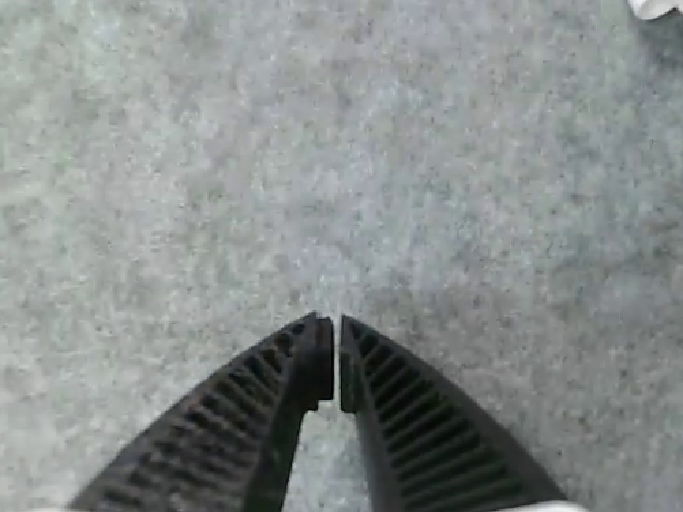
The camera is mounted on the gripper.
Along the camera's viewing axis, point 132,311 is 0.142 metres out.
Point 376,324 appears at a camera distance of 0.134 metres.
Point 550,267 lies at roughly 0.130 metres from the camera.
Point 184,353 has a depth from the camera of 0.140 metres.
A string stretched from point 150,410 to point 232,113 would measure 0.069 metres.
The z-distance from the camera to point 450,106 is 0.135 metres.
